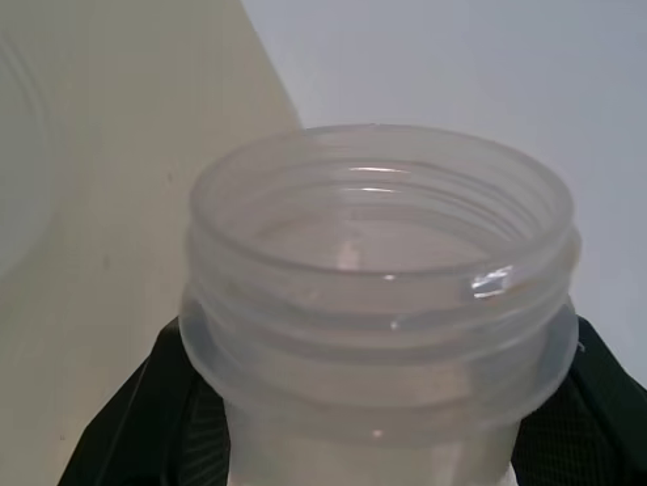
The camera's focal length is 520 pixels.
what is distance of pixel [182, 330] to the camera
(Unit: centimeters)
Pixel [182, 330] sits about 6.6 cm away.
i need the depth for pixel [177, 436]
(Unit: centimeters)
Roughly 6.1 cm.
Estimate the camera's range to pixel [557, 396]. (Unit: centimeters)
Around 6.7 cm.
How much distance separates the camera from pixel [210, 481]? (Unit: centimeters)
It's 7.3 cm away.
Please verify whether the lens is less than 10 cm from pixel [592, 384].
Yes
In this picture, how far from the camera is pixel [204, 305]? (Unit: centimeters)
Pixel [204, 305] sits about 6.7 cm away.
